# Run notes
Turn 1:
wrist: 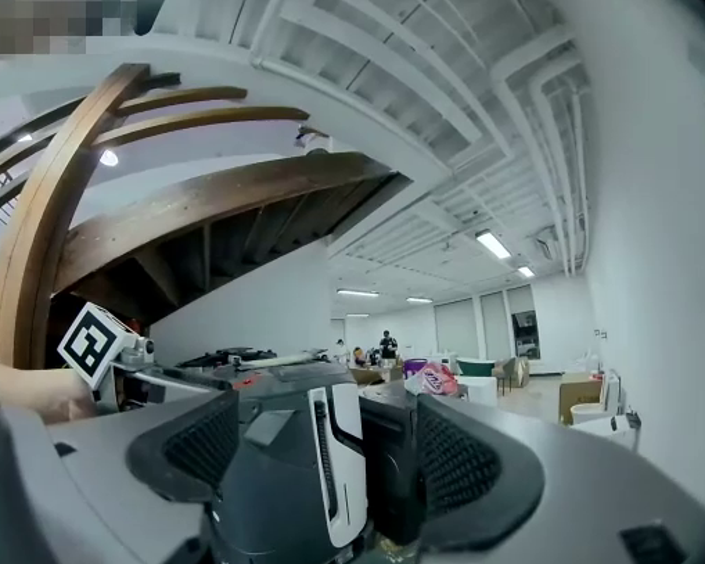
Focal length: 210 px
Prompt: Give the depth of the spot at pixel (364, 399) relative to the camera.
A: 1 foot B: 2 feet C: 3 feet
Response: C

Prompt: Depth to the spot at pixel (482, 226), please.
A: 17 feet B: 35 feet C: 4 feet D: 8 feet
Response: D

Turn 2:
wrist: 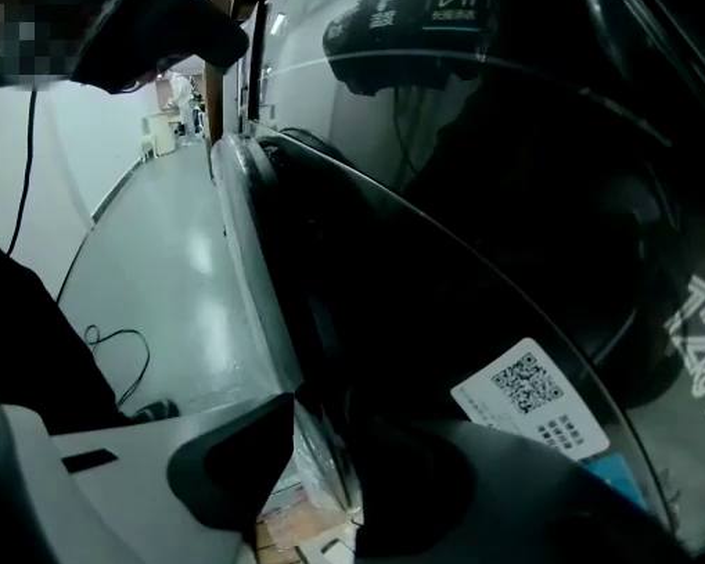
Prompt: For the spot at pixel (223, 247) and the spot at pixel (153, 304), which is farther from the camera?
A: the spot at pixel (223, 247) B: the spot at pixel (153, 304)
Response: A

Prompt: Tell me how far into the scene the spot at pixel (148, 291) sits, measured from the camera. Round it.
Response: 2 feet.

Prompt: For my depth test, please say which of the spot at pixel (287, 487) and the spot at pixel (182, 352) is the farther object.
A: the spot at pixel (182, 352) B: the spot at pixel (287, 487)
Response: A

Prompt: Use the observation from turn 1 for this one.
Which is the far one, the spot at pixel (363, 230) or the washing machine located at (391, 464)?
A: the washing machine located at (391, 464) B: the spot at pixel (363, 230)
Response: B

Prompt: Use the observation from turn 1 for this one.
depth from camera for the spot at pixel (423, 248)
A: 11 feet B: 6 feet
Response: A

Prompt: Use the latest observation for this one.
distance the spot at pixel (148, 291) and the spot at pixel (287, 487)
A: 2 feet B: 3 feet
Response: B

